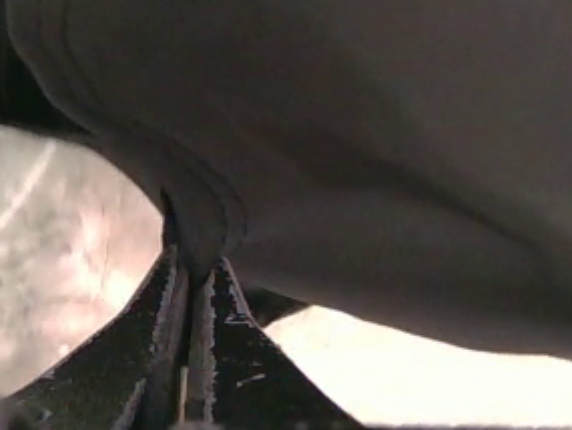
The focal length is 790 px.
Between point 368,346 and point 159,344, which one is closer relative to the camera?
point 159,344

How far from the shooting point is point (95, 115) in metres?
0.20

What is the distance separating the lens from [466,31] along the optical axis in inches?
8.78

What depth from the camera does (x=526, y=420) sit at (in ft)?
1.23

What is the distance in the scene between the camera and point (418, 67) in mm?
226

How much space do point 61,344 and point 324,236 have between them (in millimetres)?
92

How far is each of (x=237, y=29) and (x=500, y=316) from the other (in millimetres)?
164

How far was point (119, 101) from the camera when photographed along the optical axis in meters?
0.20

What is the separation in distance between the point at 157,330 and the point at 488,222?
194mm

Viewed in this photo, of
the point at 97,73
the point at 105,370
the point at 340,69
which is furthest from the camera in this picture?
the point at 340,69

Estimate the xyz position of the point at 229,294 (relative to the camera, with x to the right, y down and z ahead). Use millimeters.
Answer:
(-9, 12, 119)

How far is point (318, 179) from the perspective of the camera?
0.24m

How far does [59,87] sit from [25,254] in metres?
0.06

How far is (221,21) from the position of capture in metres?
0.20

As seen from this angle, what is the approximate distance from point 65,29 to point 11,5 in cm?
1.5

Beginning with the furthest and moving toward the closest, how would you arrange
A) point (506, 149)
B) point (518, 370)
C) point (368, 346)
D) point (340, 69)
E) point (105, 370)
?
point (518, 370)
point (368, 346)
point (506, 149)
point (340, 69)
point (105, 370)

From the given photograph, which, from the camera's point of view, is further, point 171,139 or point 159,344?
point 171,139

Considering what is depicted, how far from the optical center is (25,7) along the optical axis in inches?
7.02

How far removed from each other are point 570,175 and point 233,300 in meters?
0.19

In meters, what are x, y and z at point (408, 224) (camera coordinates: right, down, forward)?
(0.040, 0.003, 0.263)

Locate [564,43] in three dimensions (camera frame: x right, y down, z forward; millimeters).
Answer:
(83, -51, 237)

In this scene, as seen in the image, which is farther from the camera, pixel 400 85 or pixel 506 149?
pixel 506 149

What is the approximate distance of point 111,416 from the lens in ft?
0.24
